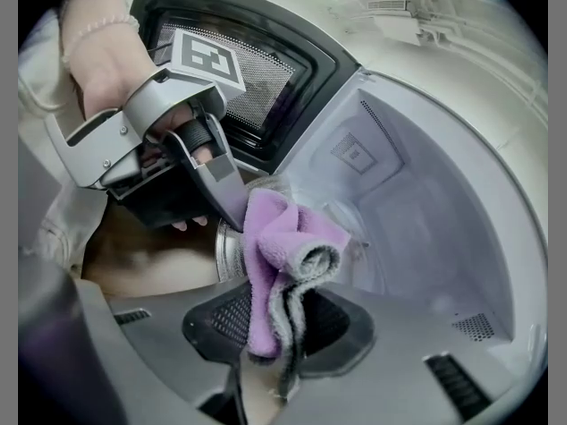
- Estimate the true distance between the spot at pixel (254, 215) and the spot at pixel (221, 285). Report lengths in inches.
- The direct distance between the spot at pixel (254, 215) and the spot at pixel (221, 285) works out to 2.4 in.
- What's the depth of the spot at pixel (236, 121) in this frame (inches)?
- The camera sees the spot at pixel (236, 121) at a depth of 7.5 in.
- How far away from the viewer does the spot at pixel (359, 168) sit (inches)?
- By my estimate, the spot at pixel (359, 168) is 11.9 in from the camera.
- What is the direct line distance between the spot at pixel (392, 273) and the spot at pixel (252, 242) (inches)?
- Taking depth into account, the spot at pixel (392, 273) and the spot at pixel (252, 242) are 13.7 in apart.
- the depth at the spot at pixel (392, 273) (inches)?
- The estimated depth of the spot at pixel (392, 273) from the camera is 10.2 in.
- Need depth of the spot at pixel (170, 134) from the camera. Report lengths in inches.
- From the viewpoint of this photo, the spot at pixel (170, 134) is 2.6 in away.
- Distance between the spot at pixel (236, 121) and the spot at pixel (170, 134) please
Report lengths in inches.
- Taking depth into account, the spot at pixel (236, 121) and the spot at pixel (170, 134) are 6.3 in apart.
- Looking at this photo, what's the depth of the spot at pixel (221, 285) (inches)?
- The depth of the spot at pixel (221, 285) is 3.1 in.
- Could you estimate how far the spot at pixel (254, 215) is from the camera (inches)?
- The distance from the camera to the spot at pixel (254, 215) is 4.5 in.
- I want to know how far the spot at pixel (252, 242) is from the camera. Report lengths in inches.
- The camera's distance to the spot at pixel (252, 242) comes out to 4.0 in.
